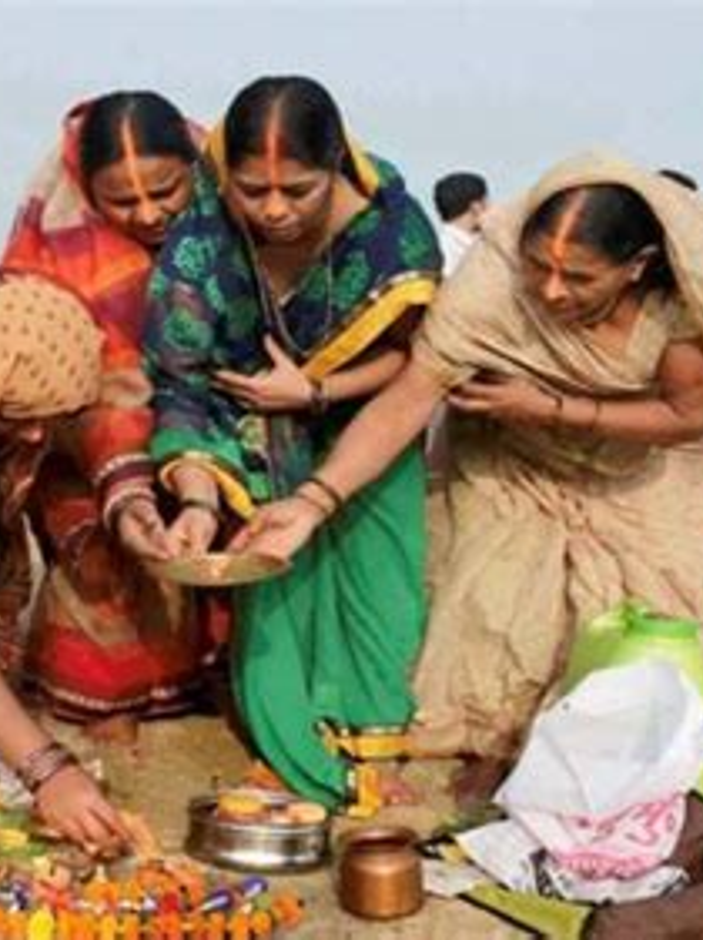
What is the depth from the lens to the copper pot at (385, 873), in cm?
311.3
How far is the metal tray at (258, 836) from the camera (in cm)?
334.4
